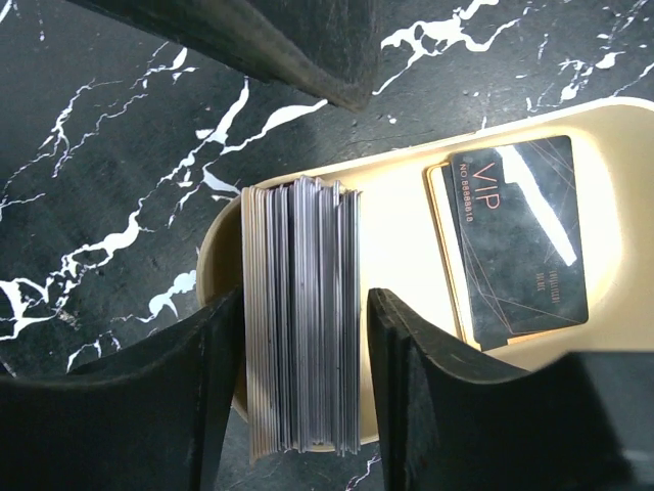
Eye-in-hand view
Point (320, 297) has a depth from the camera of 12.6 cm.
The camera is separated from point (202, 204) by 17.8 cm.
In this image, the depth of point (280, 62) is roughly 6.2 cm.
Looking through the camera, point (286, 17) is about 6.2 cm away.
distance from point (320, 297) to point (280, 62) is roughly 7.8 cm
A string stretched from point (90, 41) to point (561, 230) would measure 22.1 cm.
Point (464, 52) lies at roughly 17.6 cm from the camera.
